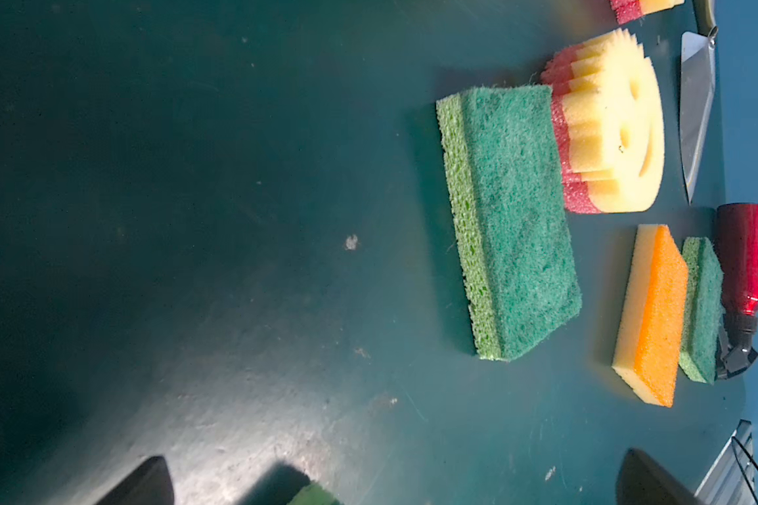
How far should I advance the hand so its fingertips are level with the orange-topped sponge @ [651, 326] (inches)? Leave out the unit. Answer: 7.5
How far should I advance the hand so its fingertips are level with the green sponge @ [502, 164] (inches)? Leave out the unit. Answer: 5.0
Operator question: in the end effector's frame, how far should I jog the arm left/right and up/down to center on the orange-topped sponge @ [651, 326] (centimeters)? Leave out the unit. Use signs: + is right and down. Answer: [+19.0, +11.9]
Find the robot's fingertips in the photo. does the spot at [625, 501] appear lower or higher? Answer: lower
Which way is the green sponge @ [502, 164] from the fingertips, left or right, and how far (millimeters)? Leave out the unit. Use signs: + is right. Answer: +52
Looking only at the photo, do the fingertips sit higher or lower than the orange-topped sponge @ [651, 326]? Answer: lower
